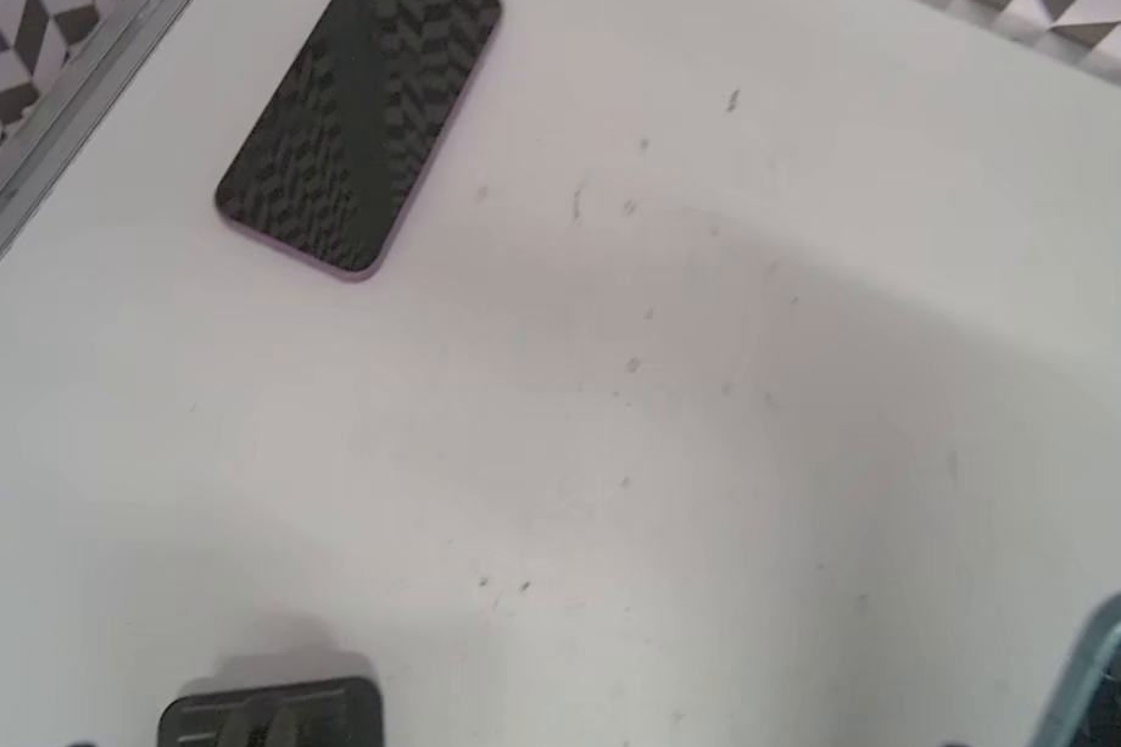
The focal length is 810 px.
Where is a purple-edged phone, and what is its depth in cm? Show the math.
Position in the image: (360, 111)
Edge pixels: (287, 70), (438, 146)
Size in the image = √((438 - 287)² + (146 - 70)²) = 169 px
Physical size ≈ 7.2 cm
Distance from the camera = focal length × physical size / size in the image = 810 × 7.2 / 169 = 34.5 cm
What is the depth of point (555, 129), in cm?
36.4
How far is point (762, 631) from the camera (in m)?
0.295
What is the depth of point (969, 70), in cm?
40.4
